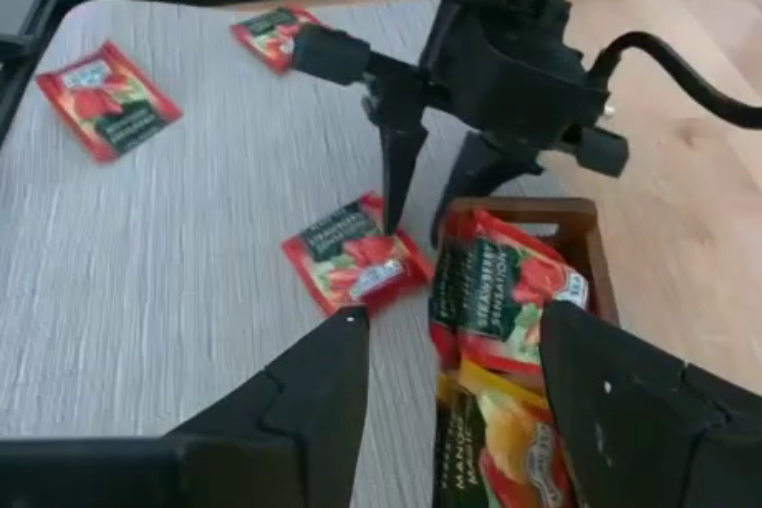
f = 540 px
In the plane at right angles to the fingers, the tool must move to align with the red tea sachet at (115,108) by 21.7 cm to the left and 0.2 cm up.
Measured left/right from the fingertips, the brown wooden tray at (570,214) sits 6.5 cm to the right.
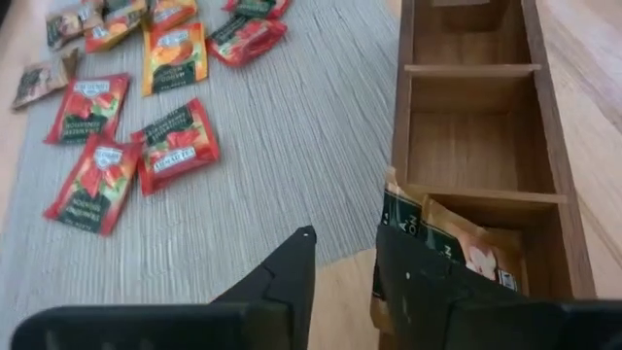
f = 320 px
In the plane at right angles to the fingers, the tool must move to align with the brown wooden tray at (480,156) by 9.4 cm to the right and 0.2 cm up.
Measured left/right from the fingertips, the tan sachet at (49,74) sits 28.5 cm to the left.
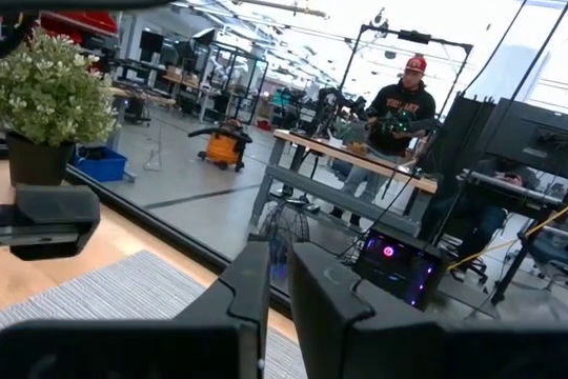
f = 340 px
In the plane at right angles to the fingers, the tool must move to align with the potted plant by 25.9 cm to the left and 2.3 cm up.
